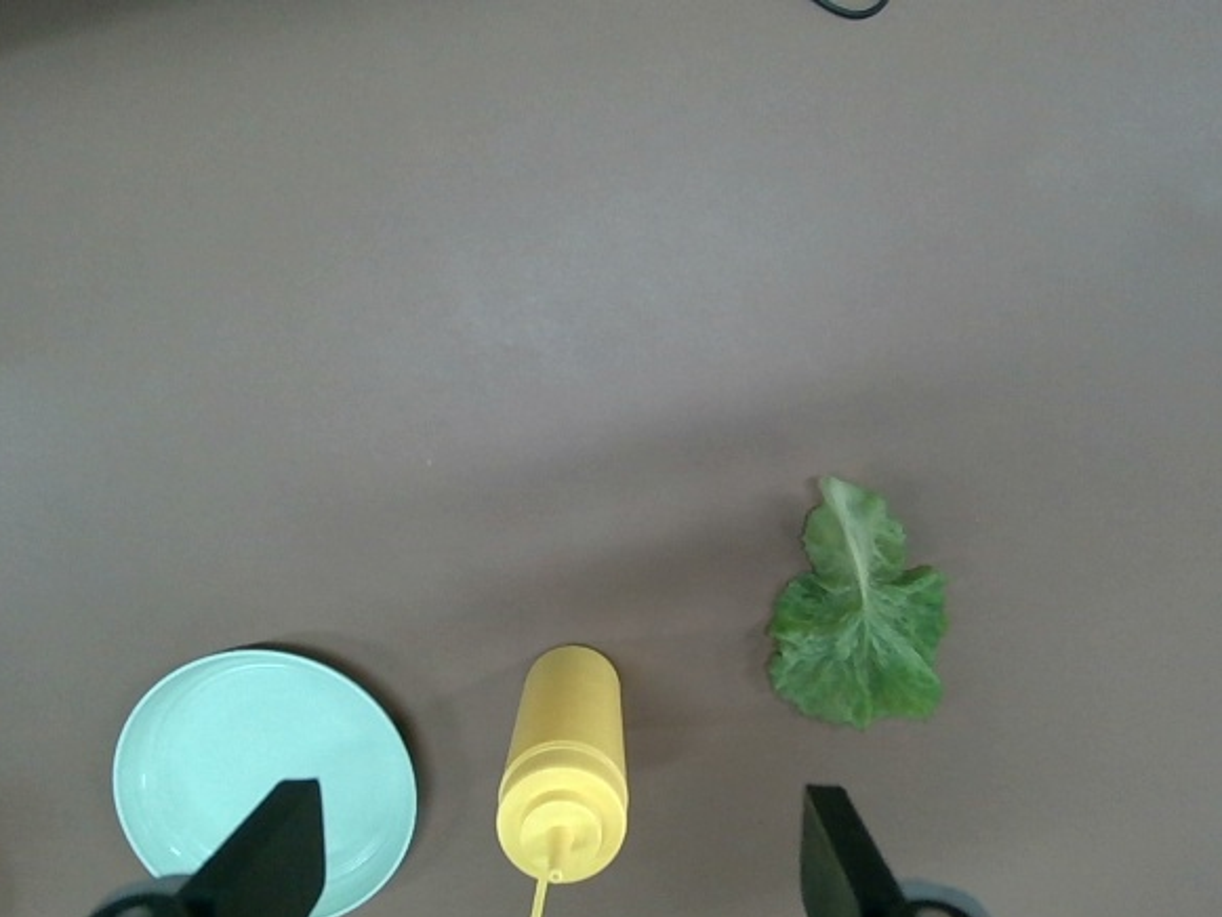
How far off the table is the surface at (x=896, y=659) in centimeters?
1.7 cm
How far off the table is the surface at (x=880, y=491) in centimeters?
0.0 cm
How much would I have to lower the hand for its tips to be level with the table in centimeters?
36.4 cm
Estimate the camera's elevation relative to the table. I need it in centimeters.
51.4 cm
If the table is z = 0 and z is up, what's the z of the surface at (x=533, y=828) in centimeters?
17.2 cm
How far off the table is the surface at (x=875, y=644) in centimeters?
1.8 cm
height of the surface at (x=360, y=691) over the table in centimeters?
2.0 cm
